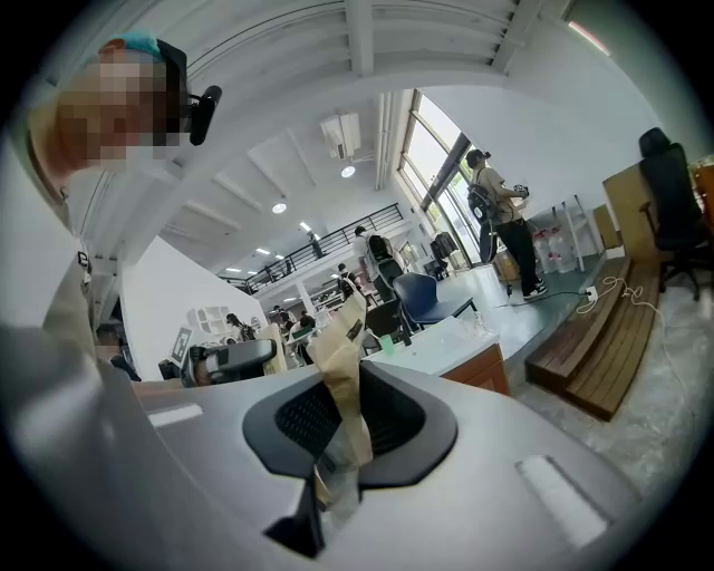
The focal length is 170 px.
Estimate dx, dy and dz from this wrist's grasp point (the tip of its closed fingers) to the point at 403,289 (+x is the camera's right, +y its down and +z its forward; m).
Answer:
(0.398, 0.018, 1.329)

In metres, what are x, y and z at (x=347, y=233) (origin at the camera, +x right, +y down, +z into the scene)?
(-0.443, -1.991, 6.908)

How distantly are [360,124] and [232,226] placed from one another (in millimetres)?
6529

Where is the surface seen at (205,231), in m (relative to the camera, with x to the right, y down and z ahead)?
(-6.520, -2.136, 5.645)

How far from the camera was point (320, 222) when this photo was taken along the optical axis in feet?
24.354

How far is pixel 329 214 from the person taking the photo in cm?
708.7

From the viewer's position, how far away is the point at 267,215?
677.4cm

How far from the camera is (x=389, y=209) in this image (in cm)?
698.8

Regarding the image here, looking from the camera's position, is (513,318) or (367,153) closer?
(513,318)

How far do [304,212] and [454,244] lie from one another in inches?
241.19

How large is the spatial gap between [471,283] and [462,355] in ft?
10.169

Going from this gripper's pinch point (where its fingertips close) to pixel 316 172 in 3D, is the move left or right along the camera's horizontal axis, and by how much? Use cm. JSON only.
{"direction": "left", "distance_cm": 161.2}

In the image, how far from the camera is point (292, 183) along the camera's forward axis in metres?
5.945

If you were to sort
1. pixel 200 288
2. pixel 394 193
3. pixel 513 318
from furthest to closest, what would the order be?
pixel 394 193 > pixel 200 288 > pixel 513 318

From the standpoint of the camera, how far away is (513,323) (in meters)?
1.162

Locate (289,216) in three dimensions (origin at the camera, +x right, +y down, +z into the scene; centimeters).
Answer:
(-309.2, -290.3, 705.9)

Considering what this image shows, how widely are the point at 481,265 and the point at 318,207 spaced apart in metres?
6.545

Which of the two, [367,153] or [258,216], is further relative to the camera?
[258,216]

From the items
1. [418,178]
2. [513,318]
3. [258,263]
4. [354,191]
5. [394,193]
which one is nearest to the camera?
[513,318]

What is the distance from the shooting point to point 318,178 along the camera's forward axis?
6160 mm

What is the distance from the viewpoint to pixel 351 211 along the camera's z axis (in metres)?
7.039

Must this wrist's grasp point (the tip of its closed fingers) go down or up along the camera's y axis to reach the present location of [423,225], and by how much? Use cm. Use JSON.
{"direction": "up", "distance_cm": 194.3}

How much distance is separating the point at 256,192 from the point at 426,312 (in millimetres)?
7253

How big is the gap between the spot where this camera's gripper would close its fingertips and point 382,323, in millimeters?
1230

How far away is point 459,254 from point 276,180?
6.832 meters

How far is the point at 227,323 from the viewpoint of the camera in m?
3.187

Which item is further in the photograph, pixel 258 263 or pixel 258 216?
pixel 258 263
